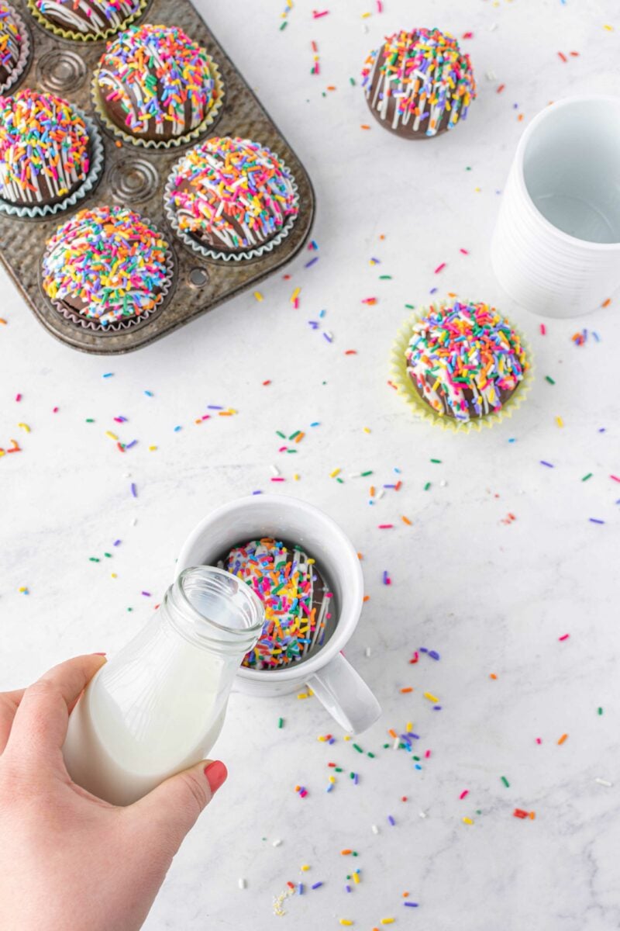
the white ceramic cup at (340, 582) estimated length:
0.118 m
the white ceramic cup at (340, 582) depth (from camera):
0.688 m
the chocolate cocoa bomb at (418, 84) span across:
0.056 m
grip width for the white ceramic cup at (340, 582):
0.074 m
the glass milk bottle at (163, 689) distance from lens:
0.567 m
